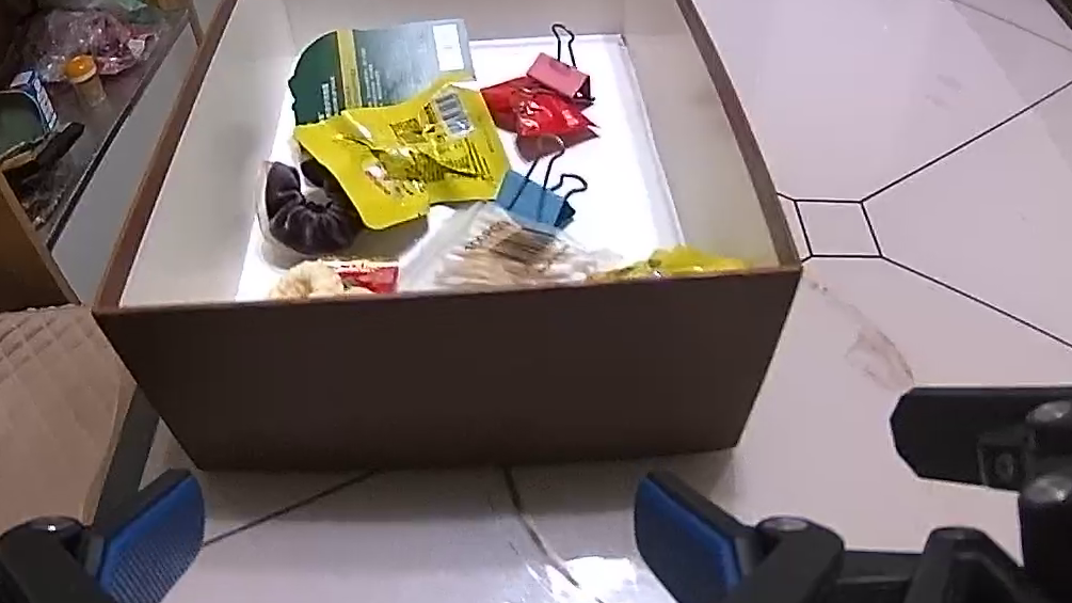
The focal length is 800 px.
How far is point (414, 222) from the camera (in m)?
0.436
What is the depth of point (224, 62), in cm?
40.4
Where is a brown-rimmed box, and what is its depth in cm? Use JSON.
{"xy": [627, 368], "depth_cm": 27.7}
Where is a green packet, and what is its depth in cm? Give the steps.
Pixel: (349, 70)
Opposite edges: (289, 85), (468, 43)
Size in pixels = √((468 - 289)² + (85 - 43)²) = 184 px
True size ≈ 11.1 cm
Depth = focal length × true size / size in pixels = 800 × 11.1 / 184 = 48.3 cm
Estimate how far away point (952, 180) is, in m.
0.421
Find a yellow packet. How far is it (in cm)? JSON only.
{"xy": [432, 147], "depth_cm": 43.2}
